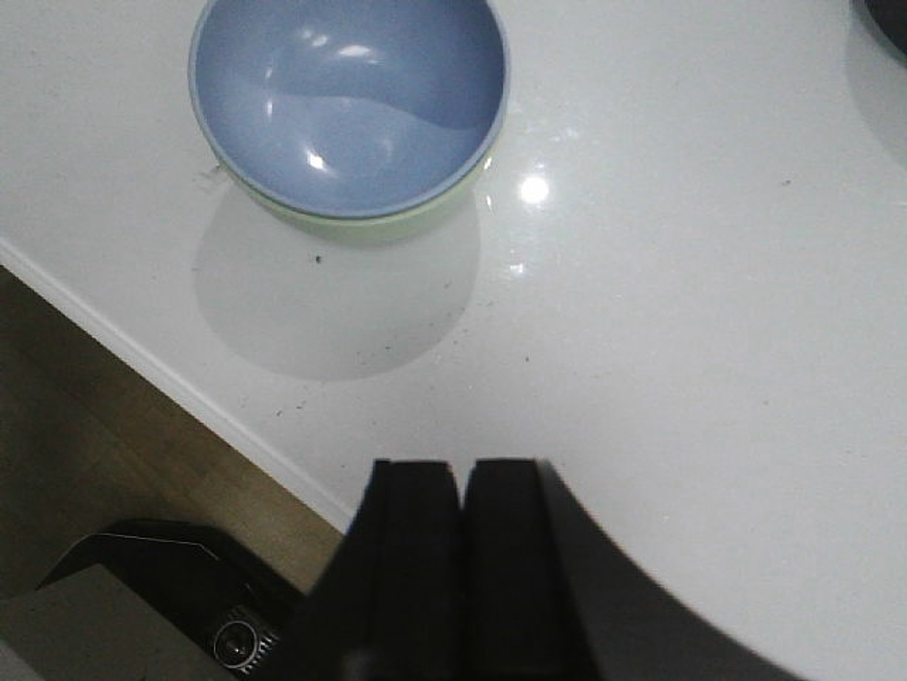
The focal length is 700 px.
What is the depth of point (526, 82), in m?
0.391
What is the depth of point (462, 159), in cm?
32.4
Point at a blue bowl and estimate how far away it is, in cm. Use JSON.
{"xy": [347, 109], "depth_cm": 36.1}
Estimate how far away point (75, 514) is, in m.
1.013
